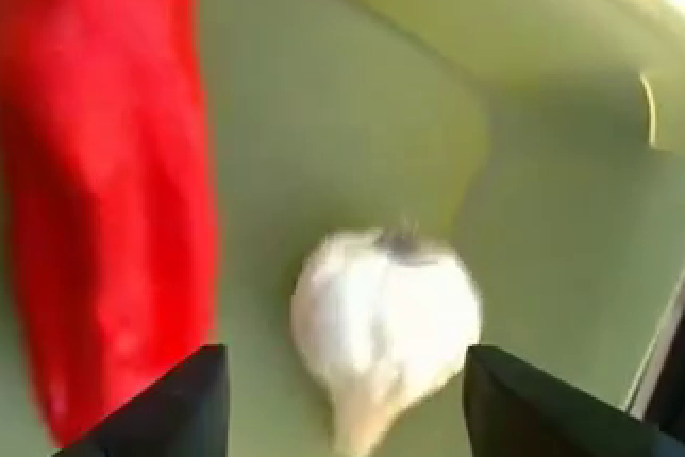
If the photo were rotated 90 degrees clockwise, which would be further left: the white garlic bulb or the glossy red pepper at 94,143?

the white garlic bulb

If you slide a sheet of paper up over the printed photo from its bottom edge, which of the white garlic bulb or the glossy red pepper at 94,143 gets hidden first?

the white garlic bulb

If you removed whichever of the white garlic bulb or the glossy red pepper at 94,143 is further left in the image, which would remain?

the white garlic bulb

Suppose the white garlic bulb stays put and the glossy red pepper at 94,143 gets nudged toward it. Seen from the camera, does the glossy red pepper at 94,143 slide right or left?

right

